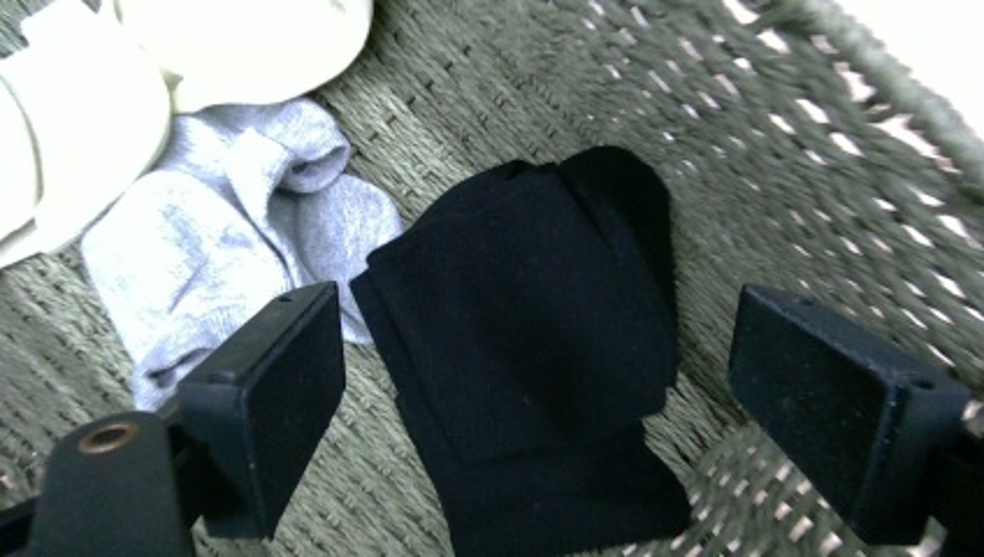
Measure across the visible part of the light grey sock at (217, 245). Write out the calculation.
True span ≈ 10.8 cm
Edge pixels: (95, 284), (383, 194)
Span in the image = √((383 − 95)² + (284 − 194)²) = 302 px
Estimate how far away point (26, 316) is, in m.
0.200
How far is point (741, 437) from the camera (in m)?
0.194
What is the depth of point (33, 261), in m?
0.200
